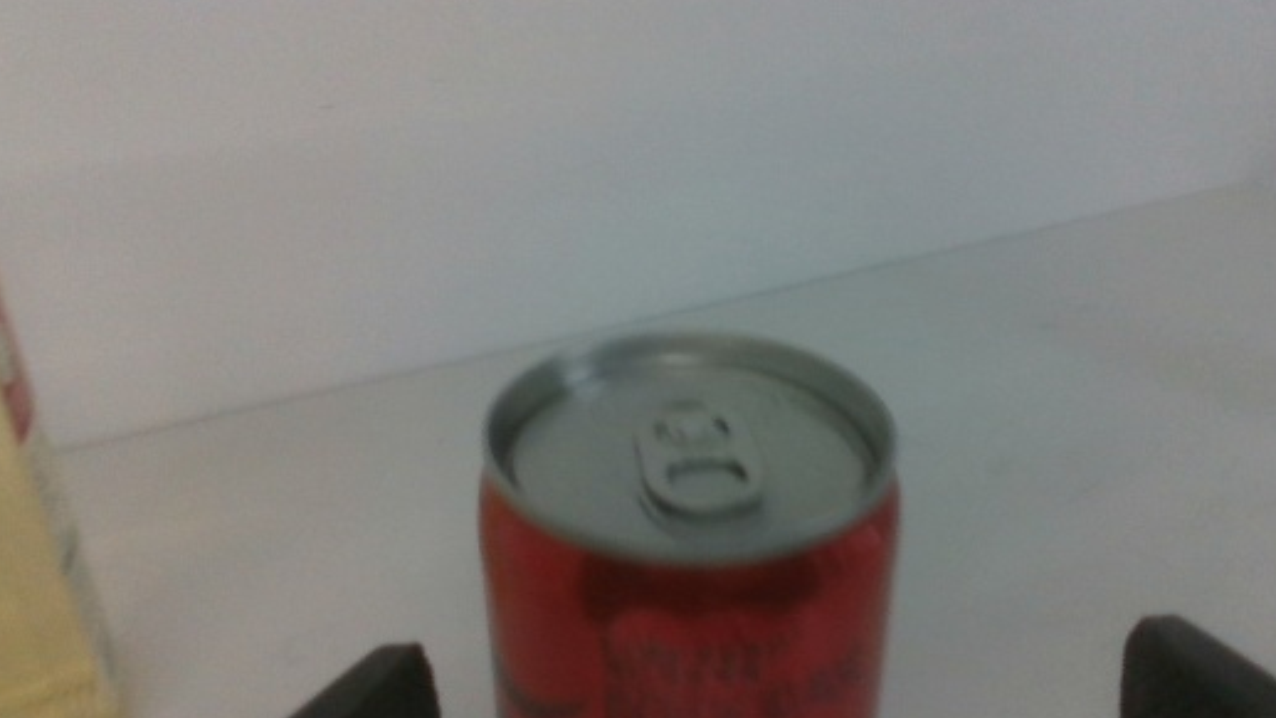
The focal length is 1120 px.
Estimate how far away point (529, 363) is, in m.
0.489
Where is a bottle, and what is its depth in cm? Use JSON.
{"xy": [40, 699], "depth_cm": 27.4}
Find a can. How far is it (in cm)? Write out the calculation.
Location: (692, 484)
Endpoints: (489, 603), (887, 603)
Apparent size = 887 - 489 = 398 px
True size ~ 6.2 cm
Distance from the camera = focal length * true size / apparent size = 1120 * 6.2 / 398 = 17.4 cm
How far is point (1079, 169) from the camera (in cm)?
62.9
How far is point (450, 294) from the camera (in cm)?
45.9
